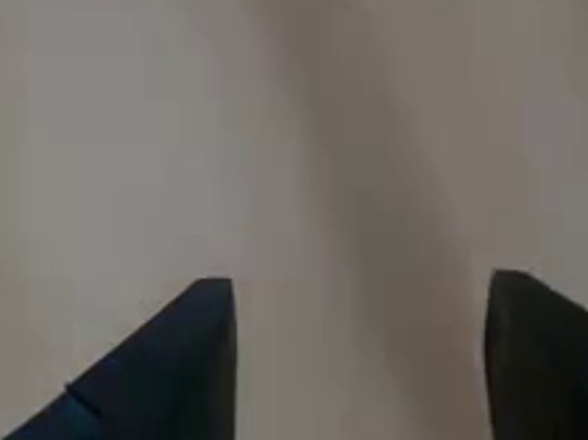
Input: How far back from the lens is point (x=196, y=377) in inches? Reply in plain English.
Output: Point (x=196, y=377) sits about 3.1 inches away.
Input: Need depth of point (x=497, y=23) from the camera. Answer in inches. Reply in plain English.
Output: It's about 10.6 inches away.
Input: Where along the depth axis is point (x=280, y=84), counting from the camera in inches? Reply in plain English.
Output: I'd estimate 10.5 inches.
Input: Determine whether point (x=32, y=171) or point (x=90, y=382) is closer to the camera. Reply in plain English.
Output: Closer: point (x=90, y=382)
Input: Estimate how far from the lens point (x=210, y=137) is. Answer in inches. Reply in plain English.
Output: Approximately 10.4 inches.
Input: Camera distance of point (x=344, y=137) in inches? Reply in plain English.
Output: About 10.4 inches from the camera.
